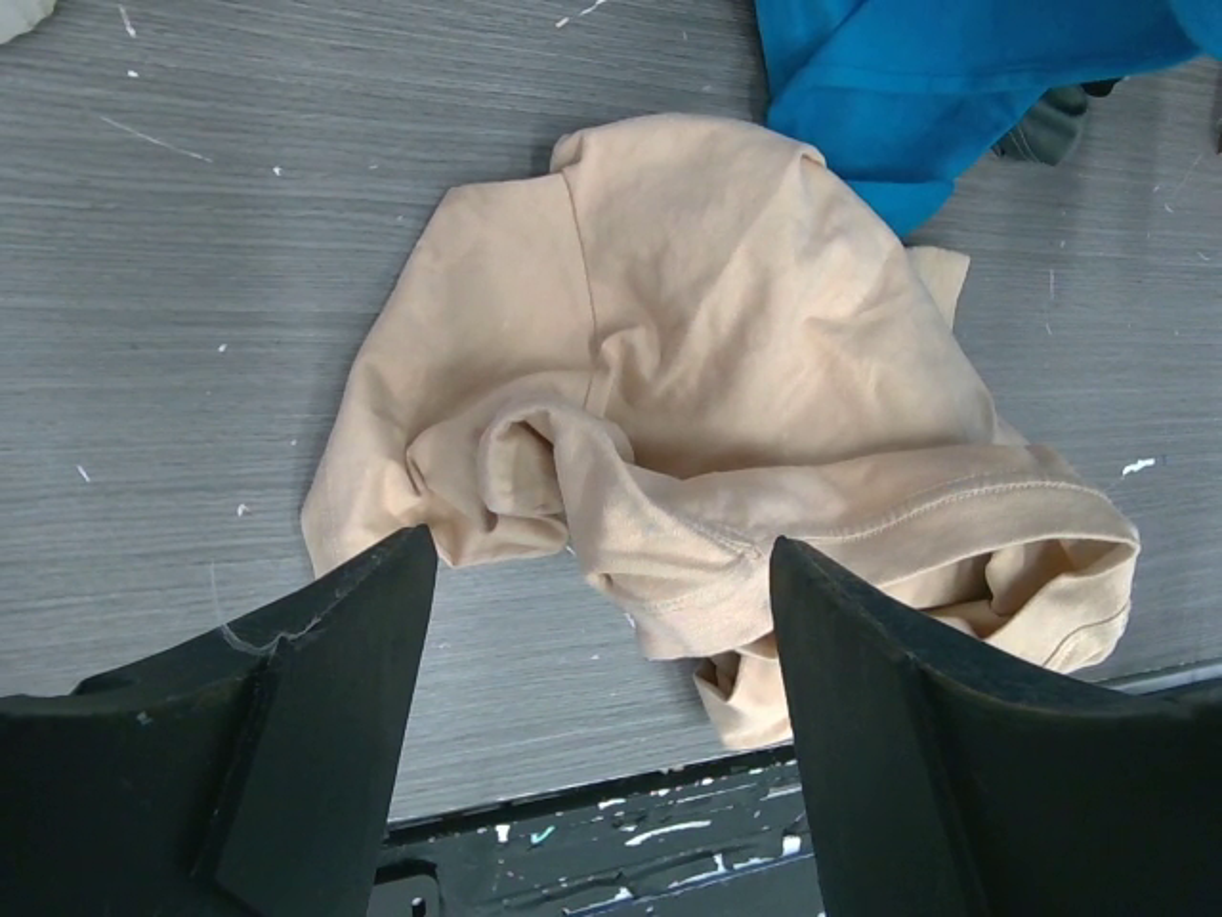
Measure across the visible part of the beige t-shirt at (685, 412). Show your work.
Real size ~ 30.9 cm
Edge pixels: (393, 290), (1128, 597)
Size in the image = sqrt((1128 - 393)**2 + (597 - 290)**2) = 797 px
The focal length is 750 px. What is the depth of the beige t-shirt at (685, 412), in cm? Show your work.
Depth = focal length * real size / size in the image = 750 * 30.9 / 797 = 29.1 cm
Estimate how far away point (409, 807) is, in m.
0.35
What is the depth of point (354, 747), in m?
0.10
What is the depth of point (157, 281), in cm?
28.4
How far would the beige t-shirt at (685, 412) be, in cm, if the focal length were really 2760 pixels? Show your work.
Depth = focal length * real size / size in the image = 2760 * 30.9 / 797 = 107.0 cm
